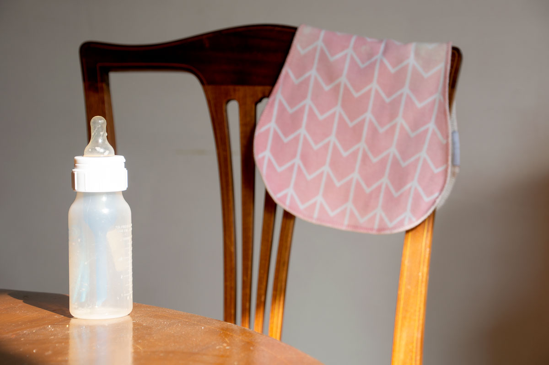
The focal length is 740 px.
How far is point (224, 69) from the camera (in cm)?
89.8
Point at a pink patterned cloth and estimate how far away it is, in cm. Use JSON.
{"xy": [357, 131], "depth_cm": 85.6}
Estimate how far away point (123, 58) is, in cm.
91.9
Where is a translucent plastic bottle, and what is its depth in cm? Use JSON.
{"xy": [99, 231], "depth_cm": 62.9}
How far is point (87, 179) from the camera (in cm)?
61.4
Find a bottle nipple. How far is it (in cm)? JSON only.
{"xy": [99, 139], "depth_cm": 65.3}
